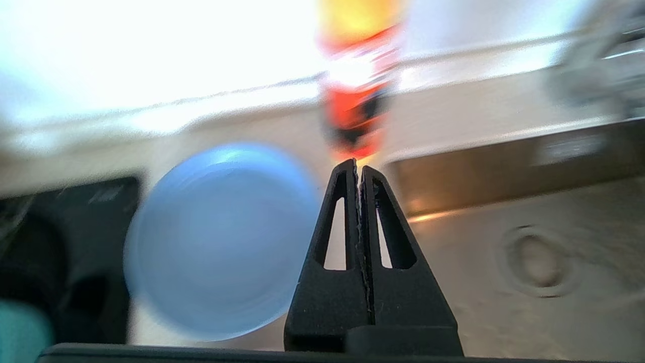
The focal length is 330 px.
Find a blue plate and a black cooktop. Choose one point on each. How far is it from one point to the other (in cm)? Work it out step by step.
Blue plate: at (220, 231), depth ≈ 36.7 cm
Black cooktop: at (63, 225), depth ≈ 38.4 cm
Offset across the image ≈ 18.9 cm
Depth offset = 38.4 - 36.7 = 1.7 cm
Total distance = sqrt(offset across the image^2 + depth offset^2) = sqrt(18.9^2 + 1.7^2) = 19.0 cm
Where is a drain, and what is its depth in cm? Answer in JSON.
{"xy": [536, 260], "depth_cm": 54.0}
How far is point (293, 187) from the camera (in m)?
0.385
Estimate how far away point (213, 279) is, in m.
0.336
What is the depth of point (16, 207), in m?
0.398
